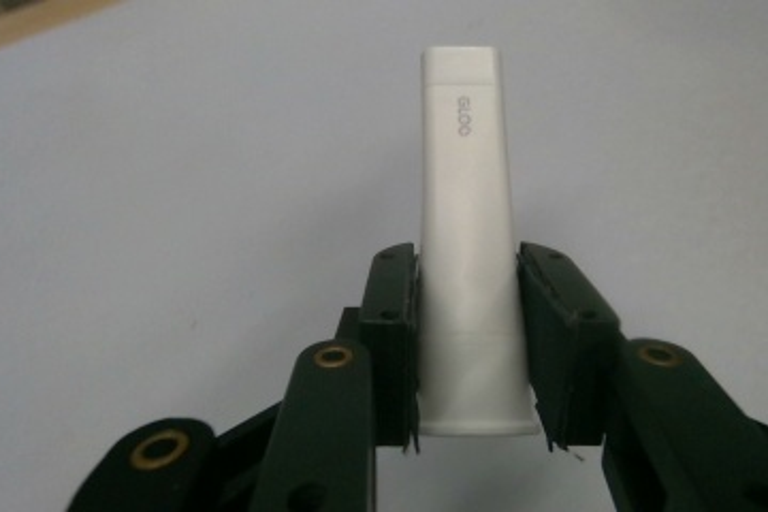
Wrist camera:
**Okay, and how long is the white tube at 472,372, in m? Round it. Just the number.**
0.07

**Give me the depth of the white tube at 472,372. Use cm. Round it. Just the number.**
8

